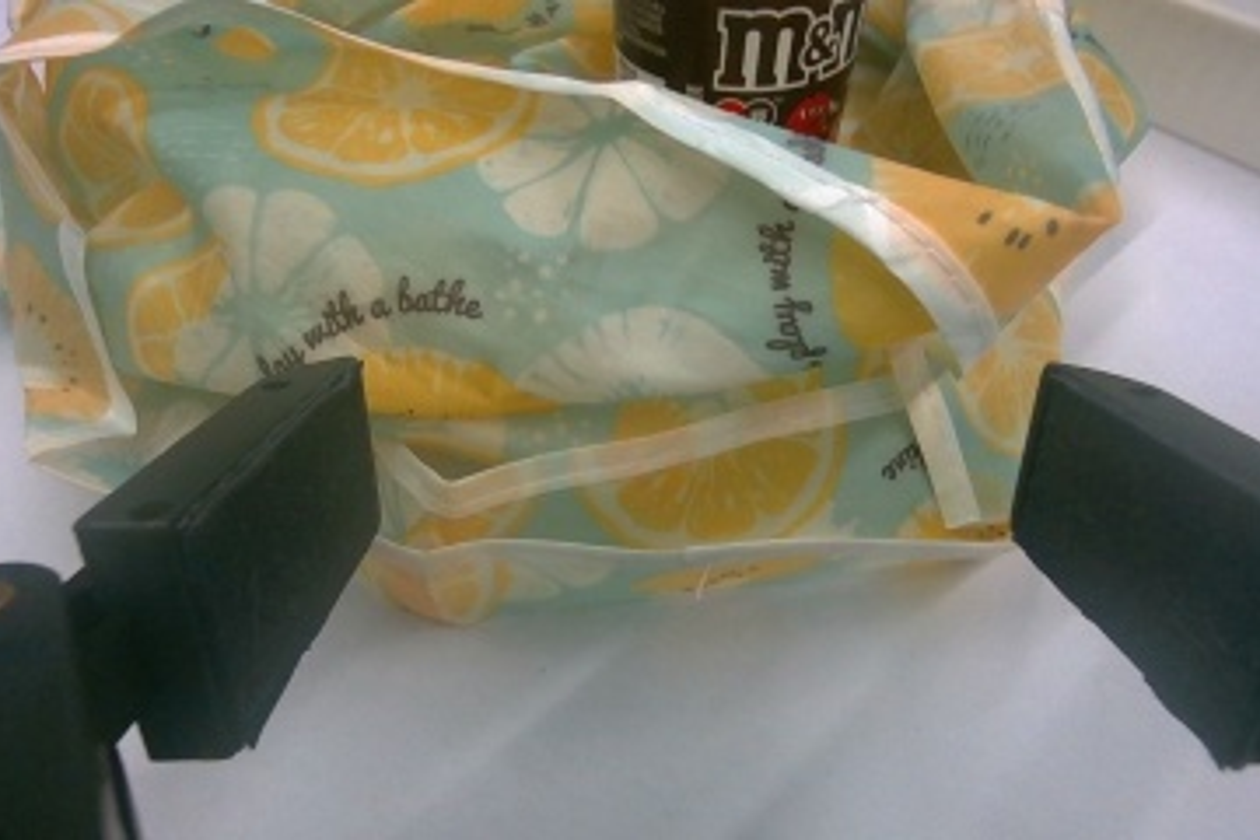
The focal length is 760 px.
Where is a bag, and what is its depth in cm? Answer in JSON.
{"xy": [698, 320], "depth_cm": 11.7}
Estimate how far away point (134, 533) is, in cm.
6.2
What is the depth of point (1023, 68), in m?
0.16
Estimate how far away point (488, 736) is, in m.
0.12
